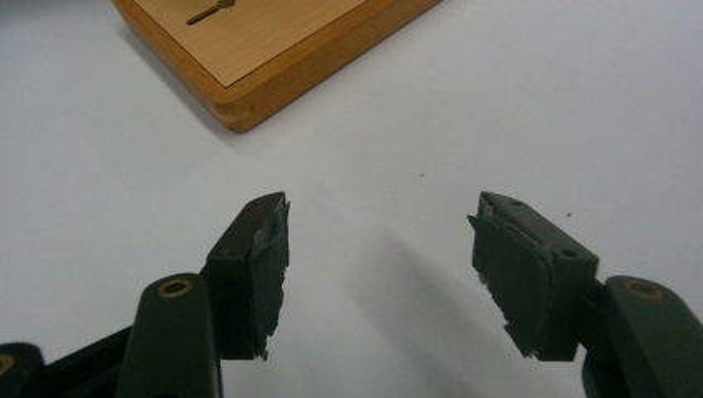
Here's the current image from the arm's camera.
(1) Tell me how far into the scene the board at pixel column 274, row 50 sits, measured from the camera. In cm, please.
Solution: roughly 16.4 centimetres
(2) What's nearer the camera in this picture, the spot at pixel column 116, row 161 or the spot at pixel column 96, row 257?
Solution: the spot at pixel column 96, row 257
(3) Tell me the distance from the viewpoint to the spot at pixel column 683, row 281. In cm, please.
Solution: roughly 12.5 centimetres
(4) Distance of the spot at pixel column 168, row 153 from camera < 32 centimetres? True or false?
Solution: true
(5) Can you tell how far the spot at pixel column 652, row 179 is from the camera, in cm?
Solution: roughly 14.5 centimetres
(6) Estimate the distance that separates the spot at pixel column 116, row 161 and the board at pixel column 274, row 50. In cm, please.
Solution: roughly 9.0 centimetres
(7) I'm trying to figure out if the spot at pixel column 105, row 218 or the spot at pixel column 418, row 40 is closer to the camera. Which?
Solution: the spot at pixel column 105, row 218
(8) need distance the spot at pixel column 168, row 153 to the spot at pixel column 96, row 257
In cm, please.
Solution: roughly 5.3 centimetres
